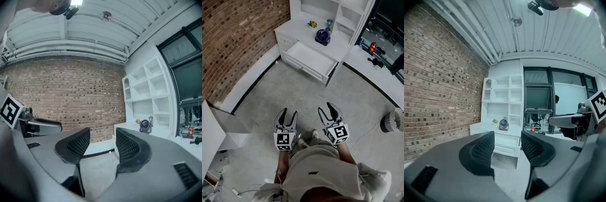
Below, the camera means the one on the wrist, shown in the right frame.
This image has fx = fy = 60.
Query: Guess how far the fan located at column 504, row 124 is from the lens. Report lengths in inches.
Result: 38.0
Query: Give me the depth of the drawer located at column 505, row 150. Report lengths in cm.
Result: 56.2
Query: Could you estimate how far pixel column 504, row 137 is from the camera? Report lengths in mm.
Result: 864
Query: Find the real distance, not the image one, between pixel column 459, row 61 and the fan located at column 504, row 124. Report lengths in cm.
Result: 143.4
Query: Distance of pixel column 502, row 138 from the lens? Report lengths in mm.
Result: 873
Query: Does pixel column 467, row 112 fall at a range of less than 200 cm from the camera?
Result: yep
